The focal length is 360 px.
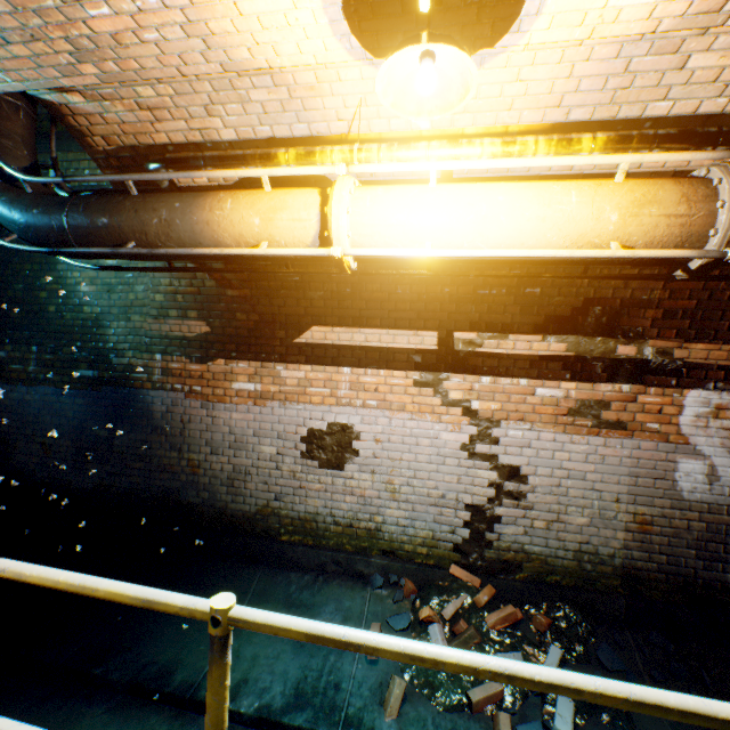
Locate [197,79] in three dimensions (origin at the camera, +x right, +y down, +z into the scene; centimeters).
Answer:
(-118, -202, 258)

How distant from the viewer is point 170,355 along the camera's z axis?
4543mm

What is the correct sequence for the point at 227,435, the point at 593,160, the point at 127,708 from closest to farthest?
the point at 593,160
the point at 127,708
the point at 227,435

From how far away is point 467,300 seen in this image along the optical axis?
3701 millimetres

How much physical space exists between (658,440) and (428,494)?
2.34 m

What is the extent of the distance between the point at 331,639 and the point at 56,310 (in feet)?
19.4

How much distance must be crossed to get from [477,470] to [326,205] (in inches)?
120

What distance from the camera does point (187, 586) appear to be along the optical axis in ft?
13.2

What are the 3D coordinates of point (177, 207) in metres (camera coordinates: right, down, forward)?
(-1.25, -1.05, 2.43)

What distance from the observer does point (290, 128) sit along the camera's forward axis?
9.41 feet

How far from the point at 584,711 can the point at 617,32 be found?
4672 mm

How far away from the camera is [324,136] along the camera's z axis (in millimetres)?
2889

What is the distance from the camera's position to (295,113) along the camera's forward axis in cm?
275

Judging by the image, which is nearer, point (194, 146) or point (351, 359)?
point (194, 146)

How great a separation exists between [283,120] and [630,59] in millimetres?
2304

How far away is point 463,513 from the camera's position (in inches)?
155

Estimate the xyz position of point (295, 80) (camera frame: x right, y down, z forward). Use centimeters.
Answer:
(-48, -196, 252)

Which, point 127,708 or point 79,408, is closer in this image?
point 127,708

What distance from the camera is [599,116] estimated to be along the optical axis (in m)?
2.50

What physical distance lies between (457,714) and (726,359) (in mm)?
3901

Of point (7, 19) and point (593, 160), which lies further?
point (7, 19)

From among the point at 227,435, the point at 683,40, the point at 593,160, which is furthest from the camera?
the point at 227,435

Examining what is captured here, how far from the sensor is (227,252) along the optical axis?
7.61 ft
